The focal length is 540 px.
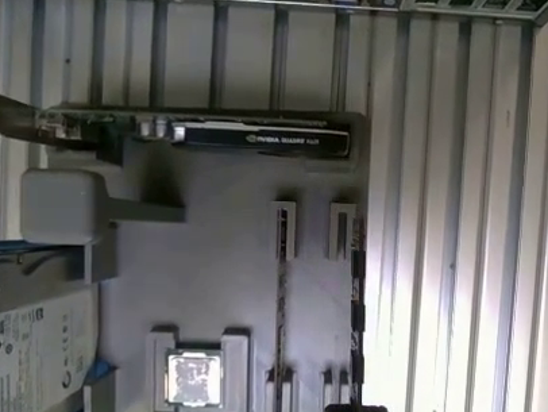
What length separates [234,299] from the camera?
1.121ft

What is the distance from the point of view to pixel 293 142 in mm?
269

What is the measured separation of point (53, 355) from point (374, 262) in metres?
0.20

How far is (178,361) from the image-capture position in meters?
0.33

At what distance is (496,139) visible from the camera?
33.5 cm

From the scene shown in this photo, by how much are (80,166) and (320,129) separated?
16.6 cm

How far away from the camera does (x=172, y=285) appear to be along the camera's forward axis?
1.132ft

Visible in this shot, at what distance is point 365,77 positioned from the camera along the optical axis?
34.3cm

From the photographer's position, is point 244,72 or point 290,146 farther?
point 244,72

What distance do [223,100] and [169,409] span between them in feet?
0.66

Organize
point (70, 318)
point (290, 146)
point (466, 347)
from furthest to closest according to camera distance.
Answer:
point (466, 347) → point (70, 318) → point (290, 146)

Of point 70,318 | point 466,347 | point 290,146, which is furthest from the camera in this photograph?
point 466,347

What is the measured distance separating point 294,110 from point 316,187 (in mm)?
51

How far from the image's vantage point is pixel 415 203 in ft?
1.11

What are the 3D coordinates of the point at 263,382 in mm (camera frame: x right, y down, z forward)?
(-6, 113, 333)

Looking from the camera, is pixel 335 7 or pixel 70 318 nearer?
pixel 70 318

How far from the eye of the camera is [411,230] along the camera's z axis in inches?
13.27

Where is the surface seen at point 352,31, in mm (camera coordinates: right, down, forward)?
(51, -109, 345)

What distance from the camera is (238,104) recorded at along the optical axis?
1.150 feet

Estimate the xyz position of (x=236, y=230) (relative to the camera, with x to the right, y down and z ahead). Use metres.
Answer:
(-0.023, 0.016, 0.343)

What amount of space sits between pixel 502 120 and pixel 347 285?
0.14 metres

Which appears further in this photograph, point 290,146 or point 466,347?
point 466,347

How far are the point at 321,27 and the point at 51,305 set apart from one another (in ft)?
0.75
